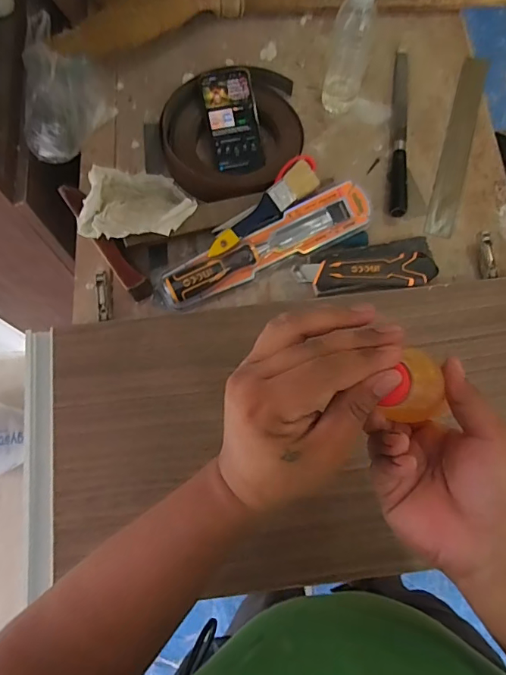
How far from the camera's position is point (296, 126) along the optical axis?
68.8 centimetres

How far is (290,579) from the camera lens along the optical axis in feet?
1.747

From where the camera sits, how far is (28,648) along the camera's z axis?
286mm

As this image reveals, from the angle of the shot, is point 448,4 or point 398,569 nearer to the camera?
point 398,569

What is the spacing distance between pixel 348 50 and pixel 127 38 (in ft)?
1.133

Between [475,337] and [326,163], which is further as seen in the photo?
[326,163]

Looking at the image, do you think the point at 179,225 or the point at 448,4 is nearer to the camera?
the point at 179,225

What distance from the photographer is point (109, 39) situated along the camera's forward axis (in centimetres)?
70.5

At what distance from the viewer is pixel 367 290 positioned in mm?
609

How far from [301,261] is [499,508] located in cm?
43.5

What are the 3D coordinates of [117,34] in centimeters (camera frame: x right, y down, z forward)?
(-21.1, -47.2, 70.6)

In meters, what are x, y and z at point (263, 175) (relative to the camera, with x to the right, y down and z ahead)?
(0.015, -0.243, 0.681)

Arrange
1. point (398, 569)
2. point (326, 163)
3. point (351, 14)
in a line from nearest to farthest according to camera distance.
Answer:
point (398, 569)
point (351, 14)
point (326, 163)

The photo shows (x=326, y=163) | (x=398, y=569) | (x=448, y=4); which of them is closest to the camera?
(x=398, y=569)

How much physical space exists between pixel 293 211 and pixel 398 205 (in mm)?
161

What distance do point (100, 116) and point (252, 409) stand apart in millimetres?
650

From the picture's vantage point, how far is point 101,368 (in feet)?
1.899

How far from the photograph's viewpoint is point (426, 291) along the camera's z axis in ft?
2.001

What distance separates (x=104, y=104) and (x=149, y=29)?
0.137 metres

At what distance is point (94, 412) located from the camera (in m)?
0.569

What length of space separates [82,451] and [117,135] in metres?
0.486

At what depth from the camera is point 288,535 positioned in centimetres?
53.2

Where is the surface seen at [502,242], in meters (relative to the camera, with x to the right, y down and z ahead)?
(0.369, -0.141, 0.670)
